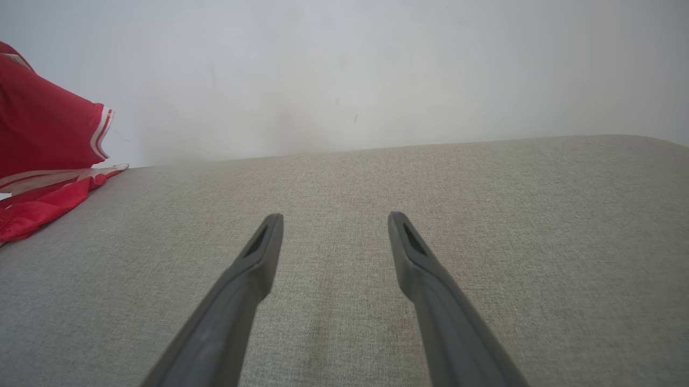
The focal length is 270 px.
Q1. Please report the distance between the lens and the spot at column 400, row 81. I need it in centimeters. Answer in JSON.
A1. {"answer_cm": 45.6}

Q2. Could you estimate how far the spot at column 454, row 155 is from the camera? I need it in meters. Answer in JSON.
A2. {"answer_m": 0.322}

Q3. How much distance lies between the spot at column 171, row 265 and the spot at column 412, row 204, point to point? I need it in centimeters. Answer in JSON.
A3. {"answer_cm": 21.3}

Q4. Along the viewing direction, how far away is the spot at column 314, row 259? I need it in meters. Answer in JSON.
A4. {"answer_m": 0.202}

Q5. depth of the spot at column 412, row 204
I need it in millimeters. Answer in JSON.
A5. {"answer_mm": 241}

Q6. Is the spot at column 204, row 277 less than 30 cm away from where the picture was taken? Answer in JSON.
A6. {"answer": true}

